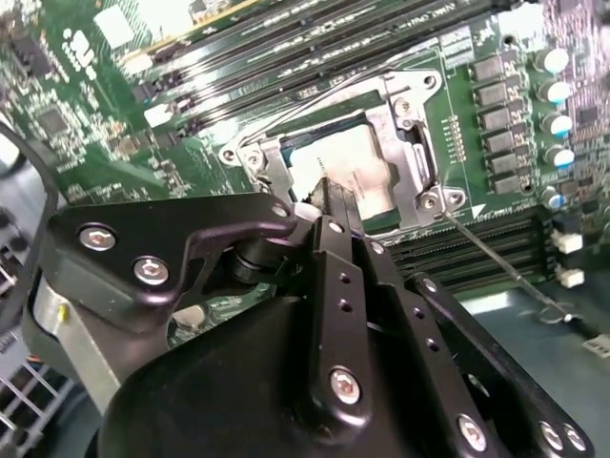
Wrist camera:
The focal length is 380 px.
Prompt: How far does the thin metal lever seen at 496,259 lie from the point of view of this shot?
Response: 187 mm

Prompt: From this vantage point, how far off is the surface at 587,98?
Response: 154 mm

Prompt: Find the depth of the surface at 355,218.
Response: 144 mm

Prompt: From this vantage point, how far off is the surface at 498,172?
Response: 166 mm

